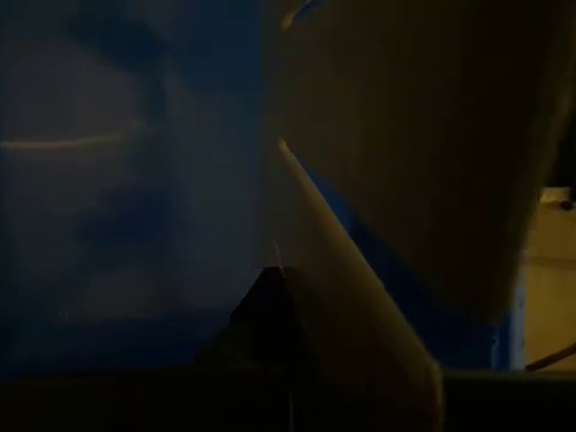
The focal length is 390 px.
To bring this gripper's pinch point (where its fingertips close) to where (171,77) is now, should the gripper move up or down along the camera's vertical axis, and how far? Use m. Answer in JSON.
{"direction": "up", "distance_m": 0.138}

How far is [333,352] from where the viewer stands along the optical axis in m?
0.07

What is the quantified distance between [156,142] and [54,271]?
13.5cm

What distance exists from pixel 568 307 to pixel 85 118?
3.15m

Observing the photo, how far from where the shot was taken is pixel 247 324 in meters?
0.07

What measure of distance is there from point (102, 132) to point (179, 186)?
0.253ft

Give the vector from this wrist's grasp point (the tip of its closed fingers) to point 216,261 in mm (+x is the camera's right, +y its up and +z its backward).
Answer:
(-63, -20, -226)

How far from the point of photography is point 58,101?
30.0cm

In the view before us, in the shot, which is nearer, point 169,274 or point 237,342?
point 237,342

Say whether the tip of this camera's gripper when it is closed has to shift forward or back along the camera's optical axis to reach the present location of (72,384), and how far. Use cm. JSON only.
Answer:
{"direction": "back", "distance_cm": 7.6}

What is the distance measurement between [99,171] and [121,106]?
0.06 meters

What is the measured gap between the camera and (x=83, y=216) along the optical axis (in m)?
0.30

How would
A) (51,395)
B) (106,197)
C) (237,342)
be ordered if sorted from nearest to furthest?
(51,395)
(237,342)
(106,197)

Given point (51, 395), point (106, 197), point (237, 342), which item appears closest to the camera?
point (51, 395)

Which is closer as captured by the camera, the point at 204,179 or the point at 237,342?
the point at 237,342

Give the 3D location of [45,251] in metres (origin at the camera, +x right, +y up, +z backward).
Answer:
(-0.196, -0.029, -0.296)

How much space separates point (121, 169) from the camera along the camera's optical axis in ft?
1.03

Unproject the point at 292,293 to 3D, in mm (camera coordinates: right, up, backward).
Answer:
(1, -18, -89)

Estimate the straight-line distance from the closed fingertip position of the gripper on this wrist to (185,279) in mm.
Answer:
238

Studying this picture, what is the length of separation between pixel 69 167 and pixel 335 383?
30.9 cm

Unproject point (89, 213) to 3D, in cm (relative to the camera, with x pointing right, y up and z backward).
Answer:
(-16.4, 0.2, -30.6)

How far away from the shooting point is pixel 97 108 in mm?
308

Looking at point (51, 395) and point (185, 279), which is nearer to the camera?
point (51, 395)

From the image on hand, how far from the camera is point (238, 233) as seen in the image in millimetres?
341

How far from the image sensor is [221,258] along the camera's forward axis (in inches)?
13.25

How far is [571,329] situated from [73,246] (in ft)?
10.55

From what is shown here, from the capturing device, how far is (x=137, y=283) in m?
0.32
